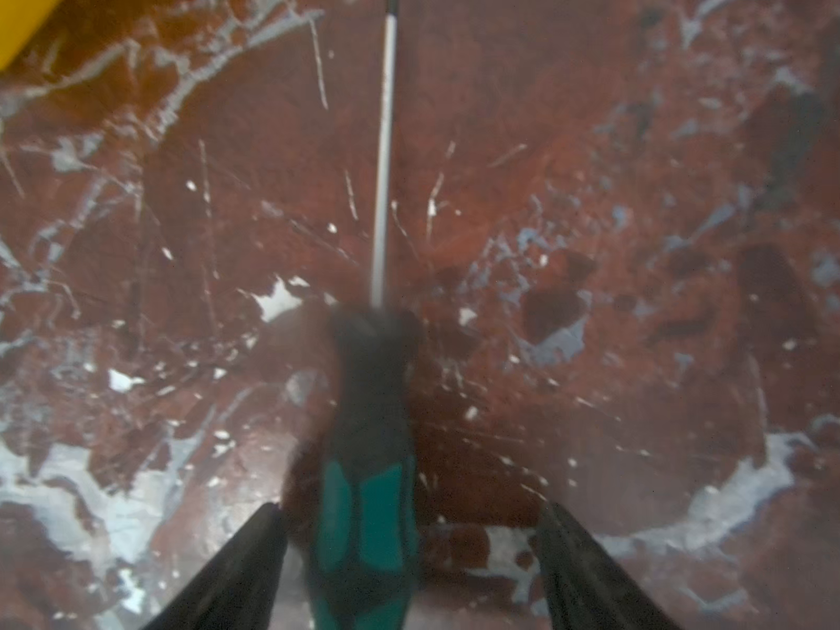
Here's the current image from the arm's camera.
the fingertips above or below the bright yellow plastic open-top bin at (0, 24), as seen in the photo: below
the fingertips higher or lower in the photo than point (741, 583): higher
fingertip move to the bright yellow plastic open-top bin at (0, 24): 0.102 metres left / 0.109 metres up / 0.044 metres forward
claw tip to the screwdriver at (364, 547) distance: 0.015 metres
